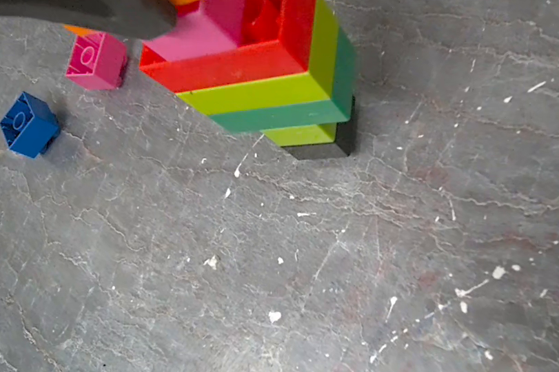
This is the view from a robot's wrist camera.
I'm curious, is the blue lego brick located at 28,125 wider than 20 mm? Answer: Yes
In camera terms, the target is the pink brick located at 97,61: what left/right, up/down and forward/back move should the blue lego brick located at 28,125 make to get there? Use mm. Roughly is fine. Answer: Right: 59 mm, up: 37 mm and back: 18 mm
